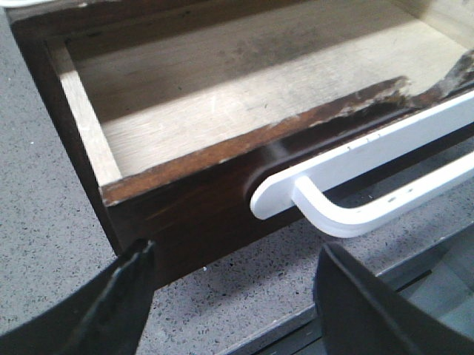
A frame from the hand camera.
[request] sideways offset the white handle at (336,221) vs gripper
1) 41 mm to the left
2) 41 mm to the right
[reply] 2
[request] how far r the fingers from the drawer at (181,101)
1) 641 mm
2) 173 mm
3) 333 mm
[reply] 2
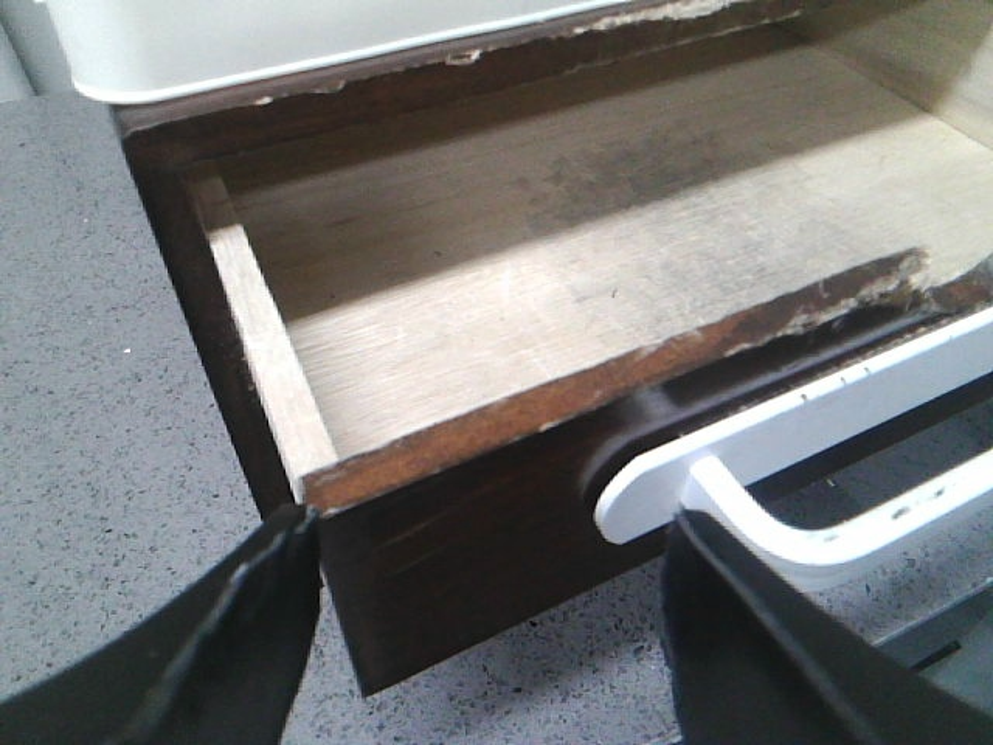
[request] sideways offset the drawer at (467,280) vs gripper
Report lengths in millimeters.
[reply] 8 mm to the left
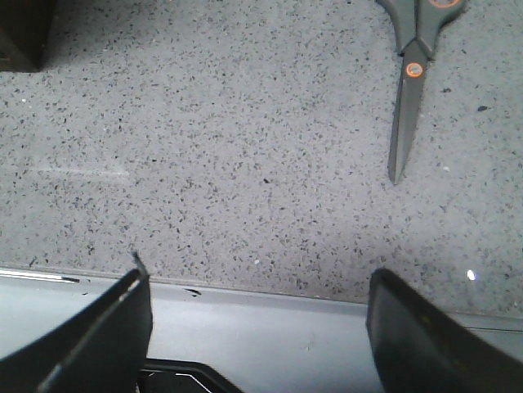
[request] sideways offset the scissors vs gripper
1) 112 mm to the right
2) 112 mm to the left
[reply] 1
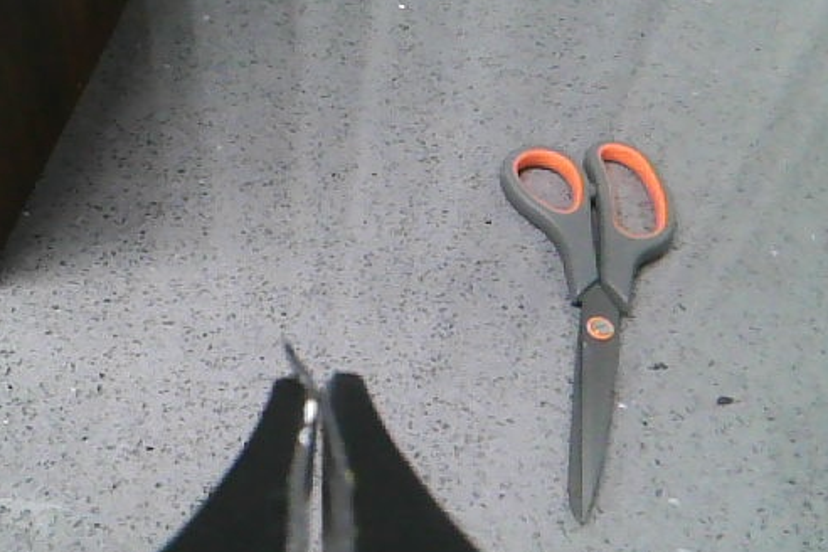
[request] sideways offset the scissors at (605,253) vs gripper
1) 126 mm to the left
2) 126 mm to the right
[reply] 2
